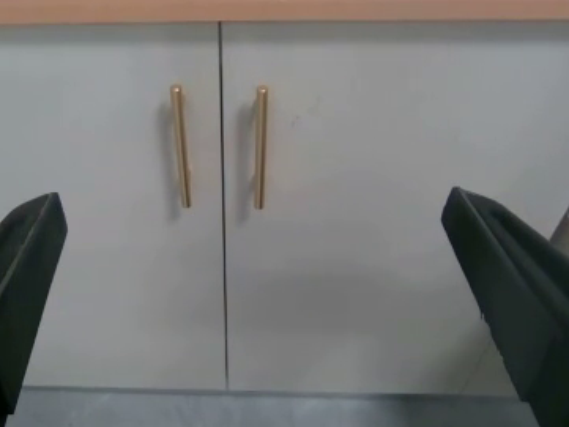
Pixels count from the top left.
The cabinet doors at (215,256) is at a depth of 0.639 meters.
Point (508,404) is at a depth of 1.006 meters.
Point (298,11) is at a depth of 0.430 meters.
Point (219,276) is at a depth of 0.665 meters.
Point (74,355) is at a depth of 0.766 meters.
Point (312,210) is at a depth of 0.598 meters.
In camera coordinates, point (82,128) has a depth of 0.500 meters.
